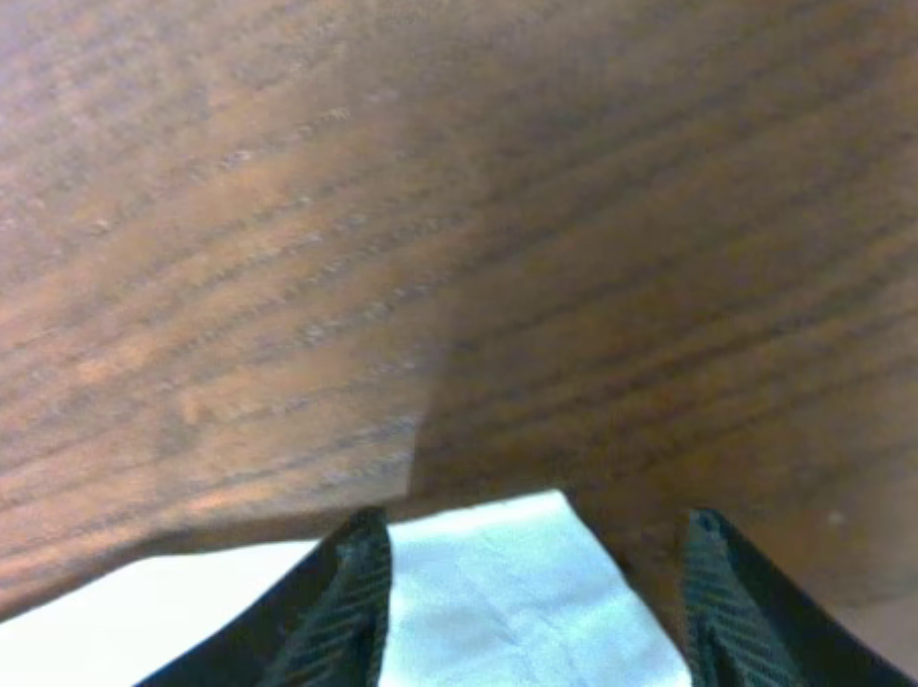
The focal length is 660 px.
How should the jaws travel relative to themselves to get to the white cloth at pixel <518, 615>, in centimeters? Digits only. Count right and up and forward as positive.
[-0.3, -1.4, 0.3]
